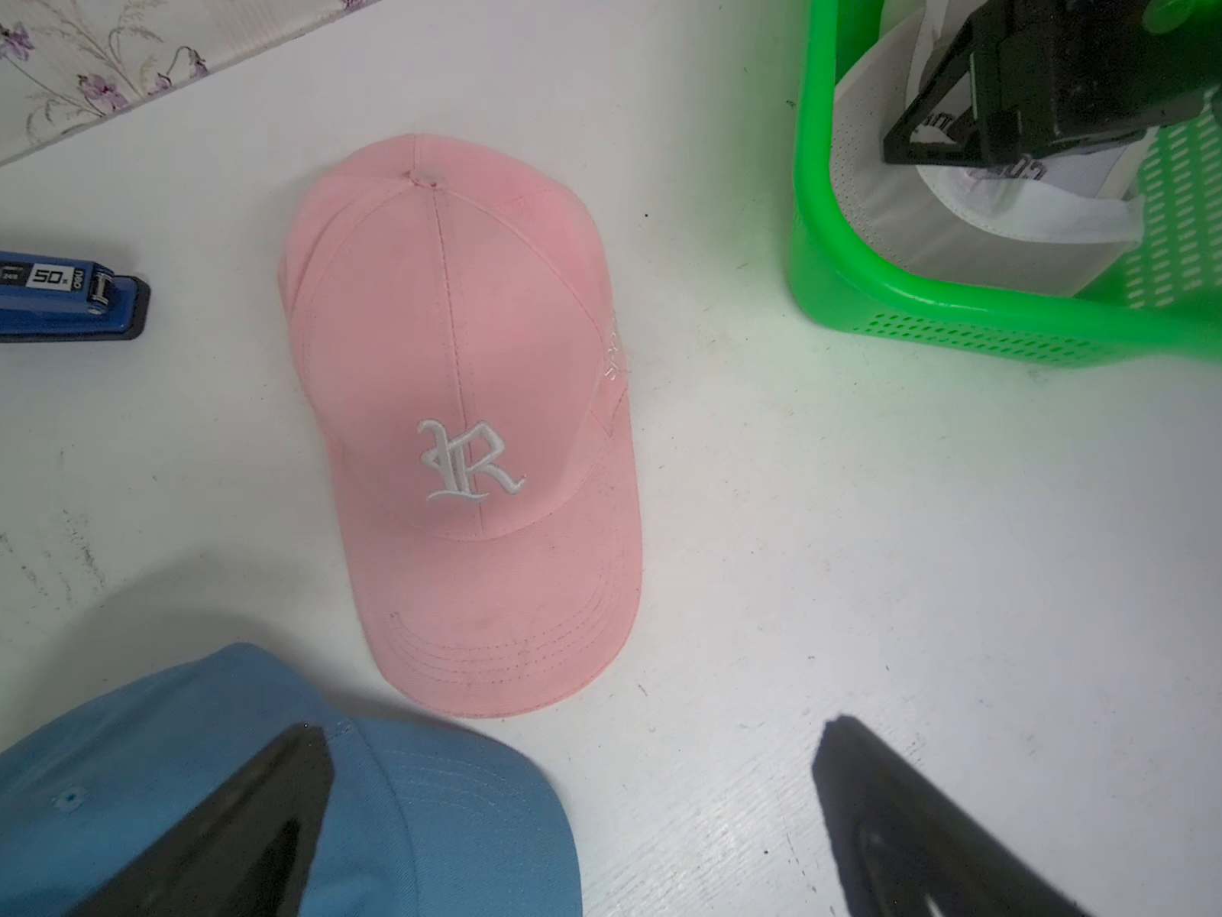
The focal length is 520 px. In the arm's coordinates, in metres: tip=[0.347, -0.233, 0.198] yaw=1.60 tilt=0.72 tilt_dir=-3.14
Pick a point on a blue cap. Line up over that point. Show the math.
Blue cap: at (444, 829)
Where the gripper would land: (569, 652)
Error right in the picture ≈ -0.056 m
Error up in the picture ≈ -0.069 m
Picture right, in the arm's axes = (cos(yaw), sin(yaw)) = (cos(1.60), sin(1.60)) = (-0.029, 1.000)
Picture up, in the arm's axes = (-sin(yaw), cos(yaw)) = (-1.000, -0.029)
Move = error right · picture right + error up · picture up = -0.056 · (-0.029, 1.000) + (-0.069) · (-1.000, -0.029) = (0.071, -0.054) m
Target = tip + move = (0.347, -0.233) + (0.071, -0.054) = (0.418, -0.287) m
Length of the move = √(0.071² + (-0.054)²) = 0.089 m
Already lined up (within 0.02 m)? 0.089 ≥ 0.02, so no
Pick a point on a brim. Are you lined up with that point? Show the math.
Brim: at (496, 622)
Where the gripper would land: (569, 652)
Error right in the picture ≈ -0.035 m
Error up in the picture ≈ 0.014 m
Picture right, in the arm's axes = (cos(yaw), sin(yaw)) = (cos(1.60), sin(1.60)) = (-0.029, 1.000)
Picture up, in the arm's axes = (-sin(yaw), cos(yaw)) = (-1.000, -0.029)
Move = error right · picture right + error up · picture up = -0.035 · (-0.029, 1.000) + 0.014 · (-1.000, -0.029) = (-0.013, -0.035) m
Target = tip + move = (0.347, -0.233) + (-0.013, -0.035) = (0.334, -0.268) m
Length of the move = √((-0.013)² + (-0.035)²) = 0.037 m
Lined up (within 0.02 m)? 0.037 ≥ 0.02, so no
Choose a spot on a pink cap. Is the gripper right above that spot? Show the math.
Pink cap: at (444, 281)
Where the gripper would land: (569, 652)
Error right in the picture ≈ -0.049 m
Error up in the picture ≈ 0.136 m
Picture right, in the arm's axes = (cos(yaw), sin(yaw)) = (cos(1.60), sin(1.60)) = (-0.029, 1.000)
Picture up, in the arm's axes = (-sin(yaw), cos(yaw)) = (-1.000, -0.029)
Move = error right · picture right + error up · picture up = -0.049 · (-0.029, 1.000) + 0.136 · (-1.000, -0.029) = (-0.135, -0.053) m
Target = tip + move = (0.347, -0.233) + (-0.135, -0.053) = (0.212, -0.286) m
Length of the move = √((-0.135)² + (-0.053)²) = 0.145 m
Lined up (within 0.02 m)? 0.145 ≥ 0.02, so no
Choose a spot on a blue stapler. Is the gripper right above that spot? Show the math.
Blue stapler: at (27, 303)
Where the gripper would land: (569, 652)
Error right in the picture ≈ -0.293 m
Error up in the picture ≈ 0.170 m
Picture right, in the arm's axes = (cos(yaw), sin(yaw)) = (cos(1.60), sin(1.60)) = (-0.029, 1.000)
Picture up, in the arm's axes = (-sin(yaw), cos(yaw)) = (-1.000, -0.029)
Move = error right · picture right + error up · picture up = -0.293 · (-0.029, 1.000) + 0.170 · (-1.000, -0.029) = (-0.162, -0.298) m
Target = tip + move = (0.347, -0.233) + (-0.162, -0.298) = (0.185, -0.531) m
Length of the move = √((-0.162)² + (-0.298)²) = 0.339 m
Lined up (within 0.02 m)? 0.339 ≥ 0.02, so no
